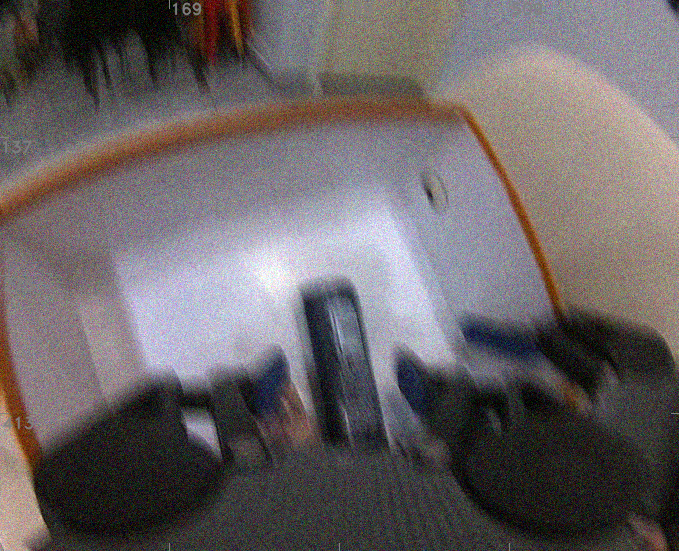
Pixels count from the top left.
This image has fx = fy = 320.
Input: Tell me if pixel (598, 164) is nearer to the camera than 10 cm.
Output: No
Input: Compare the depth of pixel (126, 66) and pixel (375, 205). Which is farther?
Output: pixel (126, 66)
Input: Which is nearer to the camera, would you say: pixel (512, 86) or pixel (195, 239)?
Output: pixel (195, 239)
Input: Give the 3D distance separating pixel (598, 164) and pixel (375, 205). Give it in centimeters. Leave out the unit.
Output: 23.8
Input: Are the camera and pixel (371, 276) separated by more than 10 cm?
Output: Yes
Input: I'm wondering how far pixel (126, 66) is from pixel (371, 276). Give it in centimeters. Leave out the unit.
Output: 254.8
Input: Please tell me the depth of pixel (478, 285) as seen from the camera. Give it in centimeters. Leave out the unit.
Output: 24.6
